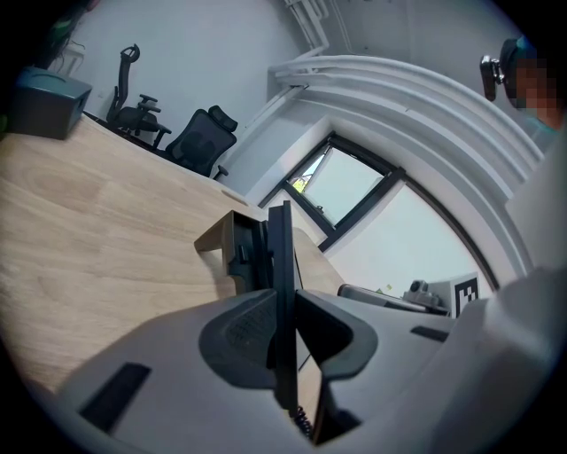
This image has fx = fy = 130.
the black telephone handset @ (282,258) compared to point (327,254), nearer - The black telephone handset @ (282,258).
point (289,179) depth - 59.0 inches.
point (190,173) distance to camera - 11.9 inches.
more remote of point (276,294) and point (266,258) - Point (266,258).
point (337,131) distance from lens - 49.7 inches.
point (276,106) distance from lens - 52.6 inches.
